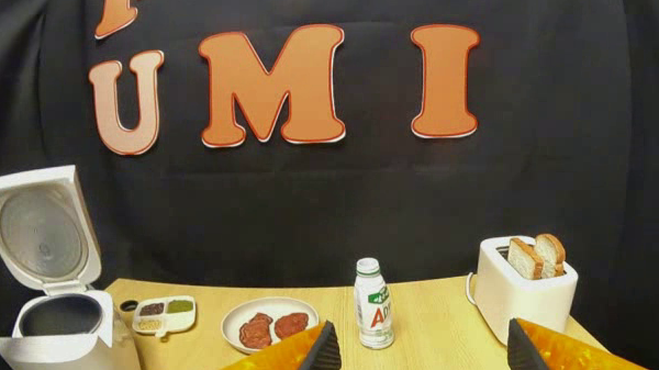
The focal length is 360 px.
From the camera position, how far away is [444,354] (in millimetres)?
491

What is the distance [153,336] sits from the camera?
631 millimetres

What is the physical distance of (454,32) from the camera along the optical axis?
0.689m

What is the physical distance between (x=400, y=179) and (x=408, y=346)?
1.362 feet

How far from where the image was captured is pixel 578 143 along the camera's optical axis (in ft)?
2.299

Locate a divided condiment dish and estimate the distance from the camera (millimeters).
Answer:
(165, 314), 699 millimeters

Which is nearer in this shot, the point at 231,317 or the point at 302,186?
the point at 231,317

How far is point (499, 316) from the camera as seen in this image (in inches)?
18.97

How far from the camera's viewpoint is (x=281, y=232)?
85.1 cm

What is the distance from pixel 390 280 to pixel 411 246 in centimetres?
11.8

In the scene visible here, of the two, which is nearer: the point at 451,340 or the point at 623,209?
the point at 451,340

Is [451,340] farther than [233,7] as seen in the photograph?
No

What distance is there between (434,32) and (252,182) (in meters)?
0.581

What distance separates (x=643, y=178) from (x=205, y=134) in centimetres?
111.4

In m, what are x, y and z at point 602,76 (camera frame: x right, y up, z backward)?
(0.690, 0.327, -0.659)

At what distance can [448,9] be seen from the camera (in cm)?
68.3

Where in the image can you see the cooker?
(66, 356)

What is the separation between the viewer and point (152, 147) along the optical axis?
2.818 feet

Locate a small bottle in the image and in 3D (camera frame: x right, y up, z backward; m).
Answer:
(372,302), at (0.059, -0.208, -0.515)

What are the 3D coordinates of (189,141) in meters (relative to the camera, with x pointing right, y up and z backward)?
(-0.364, 0.119, -0.837)
